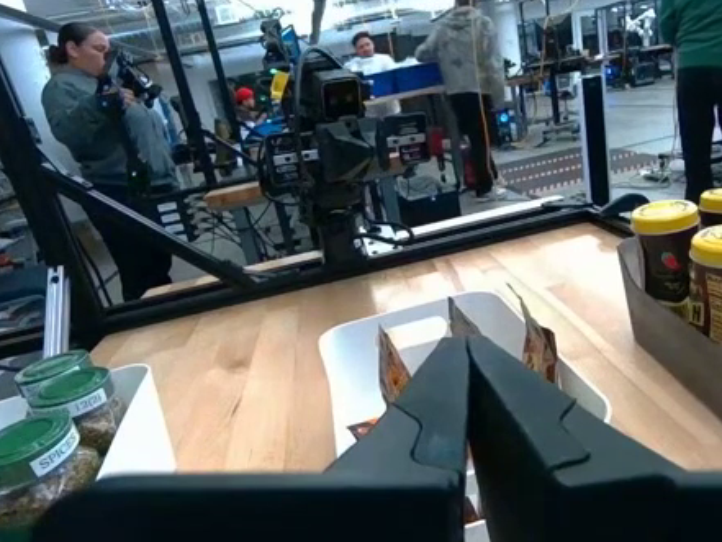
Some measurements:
Depth estimate for the point at (586,338), please. Measure in m.
0.45
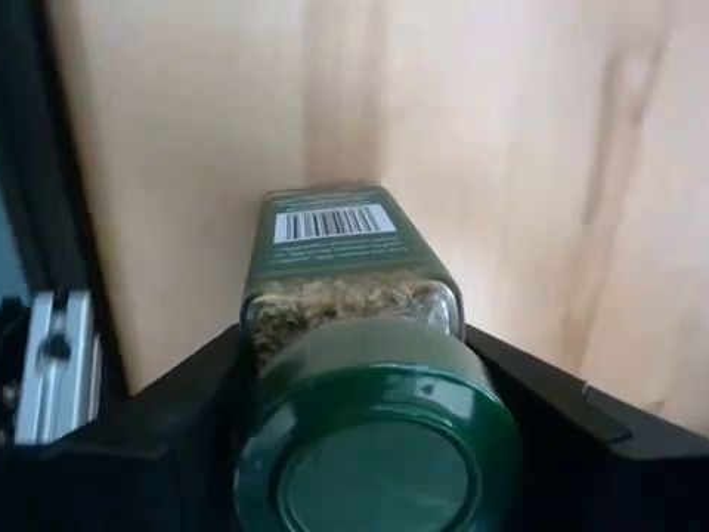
Depth estimate for the point at (486,432), please. Measure in m.
0.07
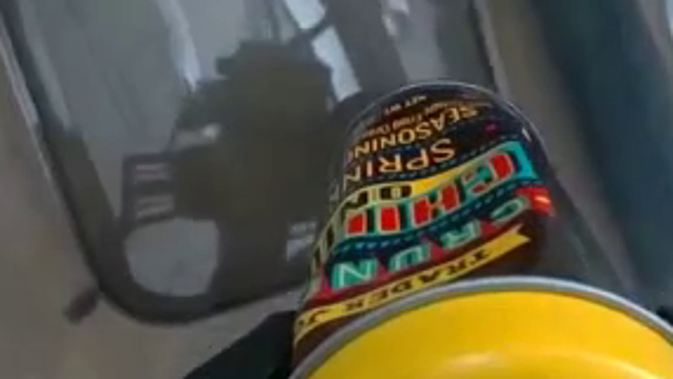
Depth estimate for the point at (274,286), please. Measure in m.
0.21
